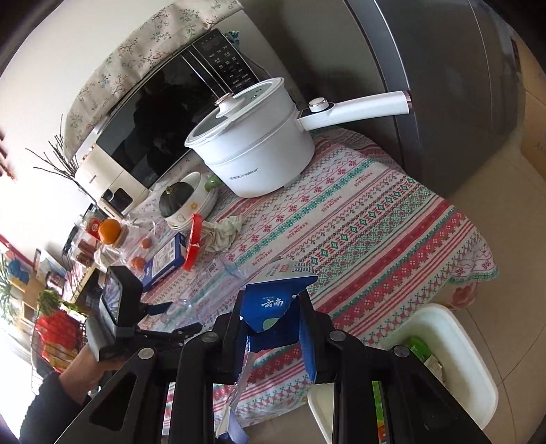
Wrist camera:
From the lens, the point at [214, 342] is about seven centimetres away.
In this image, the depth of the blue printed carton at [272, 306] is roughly ten centimetres.
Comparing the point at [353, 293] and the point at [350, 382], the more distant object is the point at [353, 293].
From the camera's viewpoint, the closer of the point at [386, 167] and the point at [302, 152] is the point at [386, 167].
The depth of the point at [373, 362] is six centimetres.
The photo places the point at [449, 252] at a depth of nineteen centimetres.
